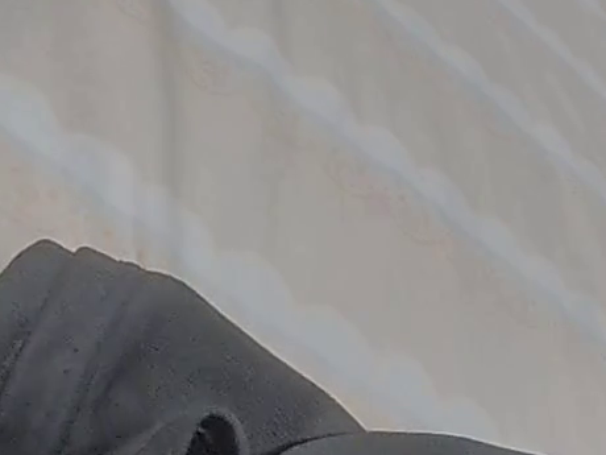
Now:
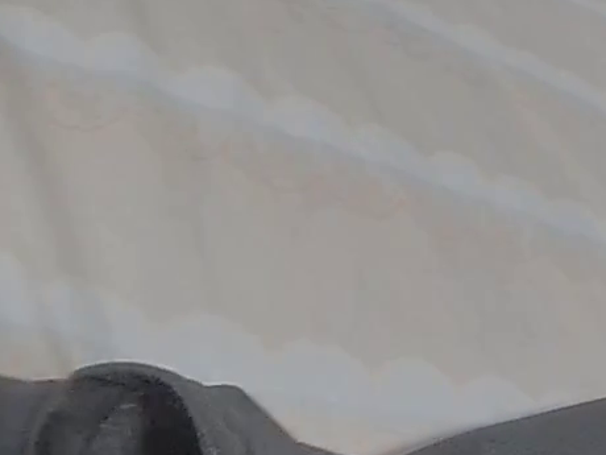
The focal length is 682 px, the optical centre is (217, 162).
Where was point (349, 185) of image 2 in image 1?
[404, 210]
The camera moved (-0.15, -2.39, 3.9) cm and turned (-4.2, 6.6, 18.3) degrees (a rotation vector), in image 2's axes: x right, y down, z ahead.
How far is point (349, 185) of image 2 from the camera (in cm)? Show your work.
In image 1: (404, 210)
Lens distortion: small
Without the rotation = (404, 210) rotated by (4.2, -6.6, -18.3) degrees = (321, 113)
Shift in y = 113 - 185 = -72 px
Pixels from centre = 113 - 162 = -49 px
Depth = (focal length * move down - pixels from centre * move ahead) / shift = (682 * (-2.39) - (-49) * 3.9) / (-72) = (-1629.98 - (-191.1)) / (-72) = -1438.88 / (-72) = 20.0 cm
